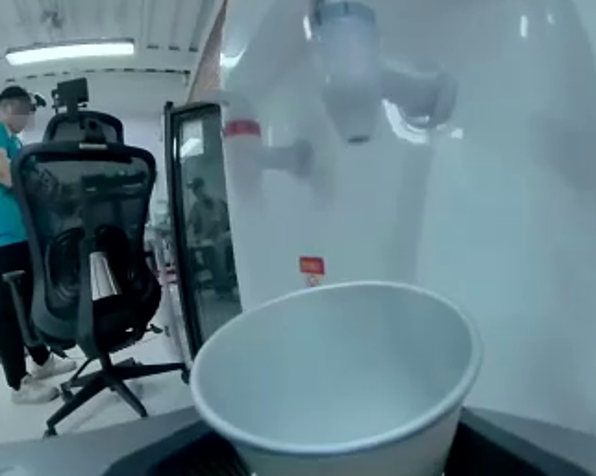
1. depth from camera for the spot at (215, 369)
Options: 0.071 meters | 0.034 meters
0.071 meters
2. depth from camera for the cup at (337, 388)
Options: 0.058 meters | 0.084 meters
0.084 meters
3. depth from camera for the spot at (382, 369)
Options: 0.080 meters | 0.041 meters
0.080 meters
4. depth from camera for the spot at (191, 321)
Options: 0.844 meters | 0.584 meters
0.844 meters
5. depth from camera for the spot at (254, 338)
Options: 0.083 meters | 0.170 meters
0.083 meters
6. depth from camera for the spot at (511, 426)
Options: 0.047 meters | 0.085 meters | 0.026 meters
0.047 meters
7. How far into the scene is the spot at (195, 91), counting from the camera?
Options: 5.726 meters | 2.660 meters | 1.236 meters | 0.574 meters
2.660 meters
8. How far does the camera sit from the spot at (221, 356)?
Options: 0.160 meters | 0.074 meters
0.074 meters
